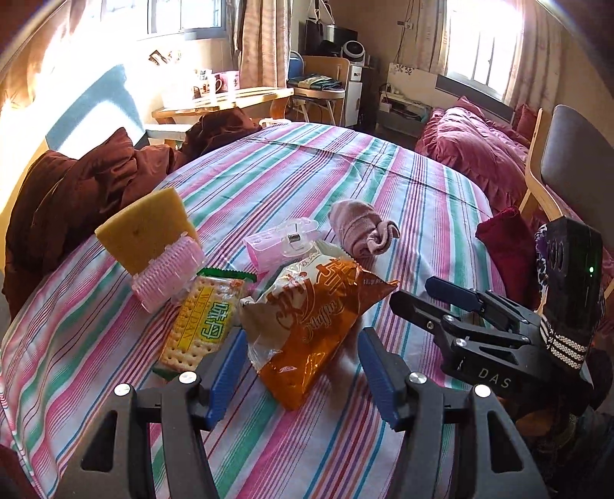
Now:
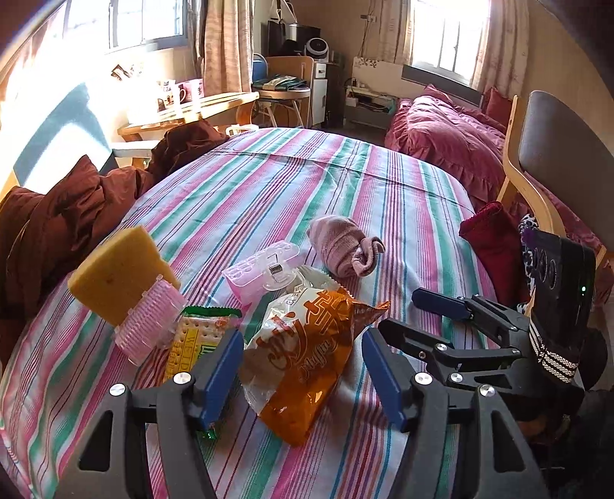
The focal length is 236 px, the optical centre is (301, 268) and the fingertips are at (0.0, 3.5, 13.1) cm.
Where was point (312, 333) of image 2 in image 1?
[320, 292]
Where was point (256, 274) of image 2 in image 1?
[275, 241]
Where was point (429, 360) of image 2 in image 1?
[436, 331]
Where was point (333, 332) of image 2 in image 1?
[340, 294]
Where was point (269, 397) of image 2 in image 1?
[271, 355]
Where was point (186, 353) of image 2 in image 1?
[198, 308]
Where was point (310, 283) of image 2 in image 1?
[325, 253]
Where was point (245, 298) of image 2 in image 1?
[262, 265]
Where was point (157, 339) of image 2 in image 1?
[173, 293]
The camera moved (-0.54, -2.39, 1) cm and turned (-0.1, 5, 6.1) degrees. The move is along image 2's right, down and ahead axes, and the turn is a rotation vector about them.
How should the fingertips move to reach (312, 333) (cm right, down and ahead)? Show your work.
In image 1: (320, 292)
Lens distortion: small
Corrected for the turn = (320, 292) rotated by (0.1, -5, -6.1) degrees = (302, 290)
Shift in y = 290 - 333 = -43 px
Pixels from centre = 290 - 268 = 22 px
Depth = (focal length × move down - pixels from centre × move ahead) / shift = (236 × (-2.39) - 22 × 1) / (-43) = (-564.04 - 22) / (-43) = -586.04 / (-43) = 13.6 cm
Right of the camera ≈ 0.6 cm
Down from the camera ≈ 3.9 cm
From the fingertips = (right, down, depth) - fingertips = (0.6, 3.9, 13.6) - (0.0, 3.5, 13.1) = (0.6, 0.4, 0.5) cm
Between the fingers? yes
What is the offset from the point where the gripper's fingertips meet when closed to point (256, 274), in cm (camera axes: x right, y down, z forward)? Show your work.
In image 1: (275, 241)
Lens distortion: small
Corrected for the turn = (275, 241) rotated by (0.1, -5, -6.1) degrees = (251, 244)
Shift in y = 244 - 274 = -30 px
Pixels from centre = 244 - 268 = -24 px
Depth = (focal length × move down - pixels from centre × move ahead) / shift = (236 × (-2.39) - (-24) × 1) / (-30) = (-564.04 - (-24)) / (-30) = -540.04 / (-30) = 18.0 cm
Right of the camera = (x - centre x) × depth / focal length = (256 - 301) × 18.0 / 236 = -3.4 cm
Down from the camera = (y - centre y) × depth / focal length = (274 - 268) × 18.0 / 236 = 0.5 cm
From the fingertips = (right, down, depth) - fingertips = (-3.4, 0.5, 18.0) - (0.0, 3.5, 13.1) = (-3.4, -3.0, 4.9) cm
Between the fingers? no
